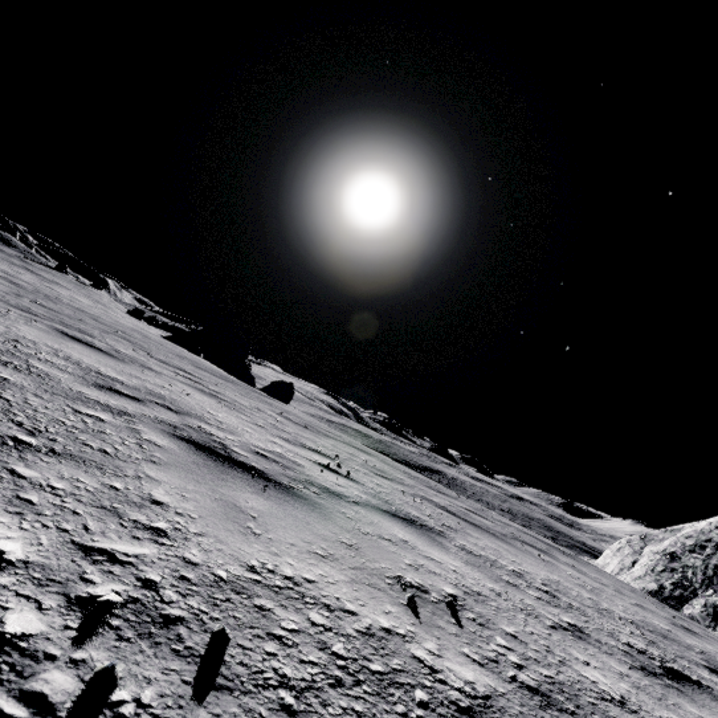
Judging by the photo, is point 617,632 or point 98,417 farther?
point 617,632

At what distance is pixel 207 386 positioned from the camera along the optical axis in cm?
784

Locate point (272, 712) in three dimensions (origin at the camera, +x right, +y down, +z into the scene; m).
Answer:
(-0.20, 0.81, 0.97)

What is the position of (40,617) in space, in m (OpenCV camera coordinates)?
(-0.71, 0.58, 0.94)

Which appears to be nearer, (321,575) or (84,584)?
(84,584)

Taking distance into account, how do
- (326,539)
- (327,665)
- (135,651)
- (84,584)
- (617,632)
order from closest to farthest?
1. (135,651)
2. (84,584)
3. (327,665)
4. (326,539)
5. (617,632)

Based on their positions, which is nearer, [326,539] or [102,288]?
[326,539]

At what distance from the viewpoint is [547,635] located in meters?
2.44

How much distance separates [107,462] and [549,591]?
3.77m

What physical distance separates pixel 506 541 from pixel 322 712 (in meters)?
5.59

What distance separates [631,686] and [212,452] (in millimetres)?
2829

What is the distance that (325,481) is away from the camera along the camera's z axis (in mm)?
3894

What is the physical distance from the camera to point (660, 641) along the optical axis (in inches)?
156

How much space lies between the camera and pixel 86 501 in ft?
5.05

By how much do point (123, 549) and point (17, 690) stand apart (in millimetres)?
603

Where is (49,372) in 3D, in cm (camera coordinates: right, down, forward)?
(-235, 12, 322)

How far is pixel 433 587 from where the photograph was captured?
232cm

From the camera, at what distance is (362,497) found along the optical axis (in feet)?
13.1

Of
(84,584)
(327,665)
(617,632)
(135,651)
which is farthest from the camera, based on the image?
(617,632)

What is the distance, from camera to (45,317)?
22.4 feet

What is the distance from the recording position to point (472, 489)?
230 ft

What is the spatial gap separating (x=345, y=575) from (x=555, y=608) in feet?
7.34

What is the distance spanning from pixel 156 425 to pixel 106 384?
103 cm
